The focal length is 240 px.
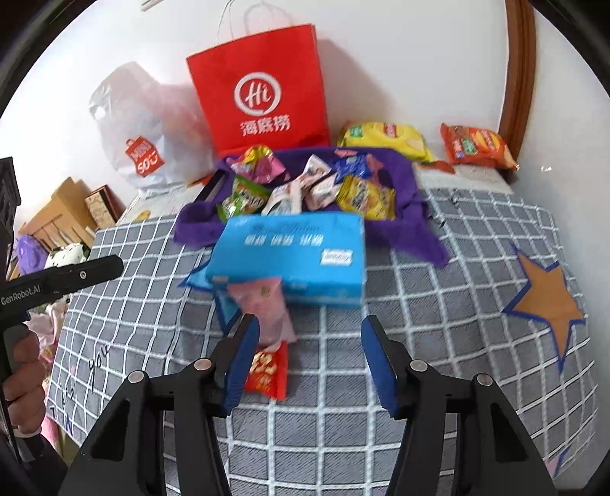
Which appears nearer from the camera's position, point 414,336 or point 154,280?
point 414,336

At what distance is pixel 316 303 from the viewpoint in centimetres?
23.3

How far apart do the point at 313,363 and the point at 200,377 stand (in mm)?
154

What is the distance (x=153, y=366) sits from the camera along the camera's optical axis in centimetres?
20.6

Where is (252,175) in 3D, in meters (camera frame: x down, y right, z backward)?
(-0.133, -0.092, -0.348)

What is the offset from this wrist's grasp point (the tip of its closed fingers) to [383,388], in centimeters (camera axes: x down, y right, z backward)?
(1.2, 2.6, 5.3)

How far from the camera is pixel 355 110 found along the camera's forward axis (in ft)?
1.419

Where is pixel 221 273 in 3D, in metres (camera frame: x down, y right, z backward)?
(0.013, -0.085, -0.215)

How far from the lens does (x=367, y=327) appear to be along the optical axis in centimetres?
10.7

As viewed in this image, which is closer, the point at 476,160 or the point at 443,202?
the point at 443,202

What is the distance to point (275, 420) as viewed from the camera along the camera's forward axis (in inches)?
6.54

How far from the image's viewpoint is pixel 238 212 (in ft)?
1.013

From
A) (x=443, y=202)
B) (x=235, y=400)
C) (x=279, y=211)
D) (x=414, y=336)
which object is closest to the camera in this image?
(x=235, y=400)

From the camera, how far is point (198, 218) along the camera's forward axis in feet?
1.094

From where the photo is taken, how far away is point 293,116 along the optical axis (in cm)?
35.9

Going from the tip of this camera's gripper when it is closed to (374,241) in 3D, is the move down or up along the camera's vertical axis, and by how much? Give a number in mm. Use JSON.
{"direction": "up", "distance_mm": 58}

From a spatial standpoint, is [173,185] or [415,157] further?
[173,185]

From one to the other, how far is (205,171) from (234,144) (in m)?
0.095

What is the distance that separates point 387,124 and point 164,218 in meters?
0.478

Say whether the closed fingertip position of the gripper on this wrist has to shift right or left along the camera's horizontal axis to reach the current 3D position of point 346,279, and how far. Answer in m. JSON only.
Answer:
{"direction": "right", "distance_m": 0.029}

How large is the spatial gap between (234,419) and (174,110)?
516 millimetres

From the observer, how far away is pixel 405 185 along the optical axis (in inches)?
11.86

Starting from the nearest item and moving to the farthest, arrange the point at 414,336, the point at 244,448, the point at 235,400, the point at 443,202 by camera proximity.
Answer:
the point at 235,400, the point at 244,448, the point at 414,336, the point at 443,202

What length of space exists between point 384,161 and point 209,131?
0.369 m

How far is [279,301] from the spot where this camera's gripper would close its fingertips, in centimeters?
8.0

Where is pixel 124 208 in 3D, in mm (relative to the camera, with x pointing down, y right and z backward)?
(-199, -713, -682)

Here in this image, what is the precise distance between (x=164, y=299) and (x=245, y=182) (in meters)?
0.195
